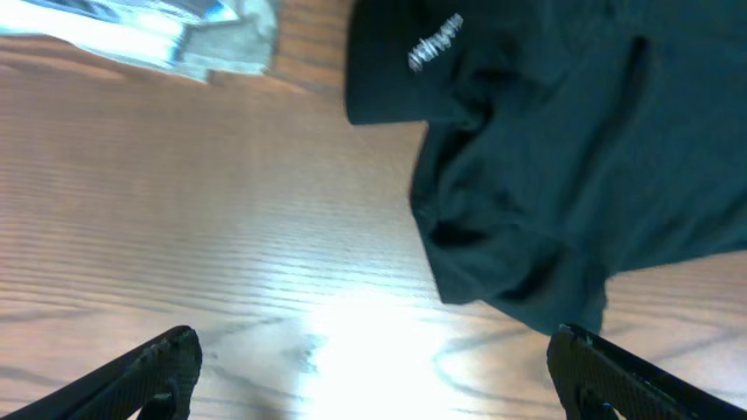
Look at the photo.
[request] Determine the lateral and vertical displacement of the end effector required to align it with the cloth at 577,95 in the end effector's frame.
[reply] 15.9 cm to the right; 2.3 cm up
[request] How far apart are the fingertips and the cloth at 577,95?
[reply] 28.7 cm
